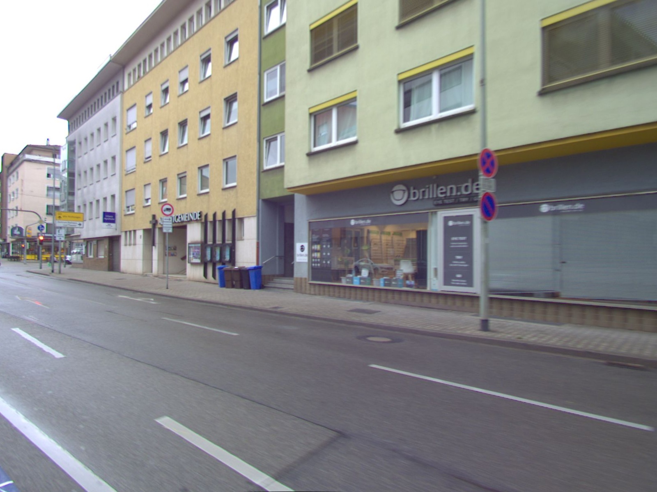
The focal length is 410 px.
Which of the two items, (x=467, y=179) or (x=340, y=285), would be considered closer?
(x=467, y=179)

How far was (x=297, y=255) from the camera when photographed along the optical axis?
1573 centimetres

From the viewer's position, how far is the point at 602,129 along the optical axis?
27.3ft

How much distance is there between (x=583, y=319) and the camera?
368 inches

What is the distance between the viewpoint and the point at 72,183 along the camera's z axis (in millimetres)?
37915

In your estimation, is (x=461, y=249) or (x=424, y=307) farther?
(x=424, y=307)

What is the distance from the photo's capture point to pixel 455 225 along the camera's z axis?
11.3 metres

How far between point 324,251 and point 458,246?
16.2 ft

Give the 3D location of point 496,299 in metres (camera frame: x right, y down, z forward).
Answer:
(4.17, 1.29, 10.62)

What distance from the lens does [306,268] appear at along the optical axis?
15.4 meters

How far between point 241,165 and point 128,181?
14512 millimetres

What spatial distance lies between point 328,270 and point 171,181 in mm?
13680

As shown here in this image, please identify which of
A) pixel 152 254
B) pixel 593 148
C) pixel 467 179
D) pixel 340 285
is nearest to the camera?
pixel 593 148

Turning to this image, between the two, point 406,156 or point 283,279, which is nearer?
point 406,156

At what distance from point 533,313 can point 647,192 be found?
128 inches

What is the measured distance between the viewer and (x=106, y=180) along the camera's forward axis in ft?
102

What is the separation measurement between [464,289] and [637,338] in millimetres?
3770

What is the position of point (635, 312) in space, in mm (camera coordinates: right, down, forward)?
(6113, 1293, 8708)

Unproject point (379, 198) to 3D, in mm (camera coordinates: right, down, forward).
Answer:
(1582, -1459, 13071)

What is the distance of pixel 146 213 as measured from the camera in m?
25.9

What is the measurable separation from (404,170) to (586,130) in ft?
13.7

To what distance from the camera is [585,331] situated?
28.5ft

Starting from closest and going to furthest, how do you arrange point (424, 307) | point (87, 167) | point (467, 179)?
point (467, 179), point (424, 307), point (87, 167)
